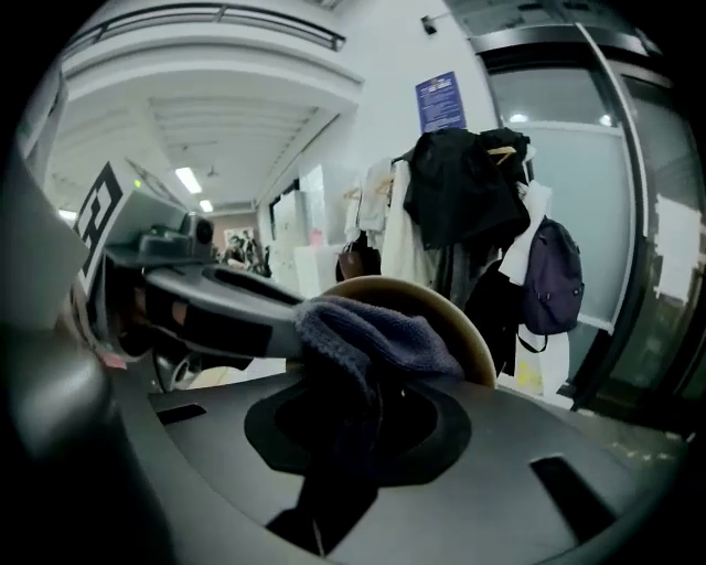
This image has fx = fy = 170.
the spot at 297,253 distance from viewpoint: 150 cm
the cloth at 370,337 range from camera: 9 cm
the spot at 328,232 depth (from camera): 130 cm
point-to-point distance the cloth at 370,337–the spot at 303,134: 273 cm
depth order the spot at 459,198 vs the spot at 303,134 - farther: The spot at 303,134
